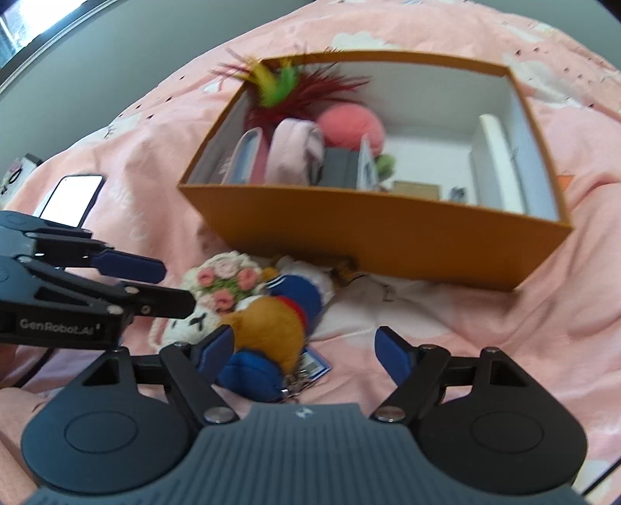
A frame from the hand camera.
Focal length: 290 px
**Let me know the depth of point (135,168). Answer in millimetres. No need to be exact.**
257 millimetres.

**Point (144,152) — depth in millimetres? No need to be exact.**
266 millimetres.

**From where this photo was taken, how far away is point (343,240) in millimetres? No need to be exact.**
221 millimetres.

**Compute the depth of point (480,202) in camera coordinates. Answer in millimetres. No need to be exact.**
258 millimetres.

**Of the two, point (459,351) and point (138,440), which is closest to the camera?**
Point (138,440).

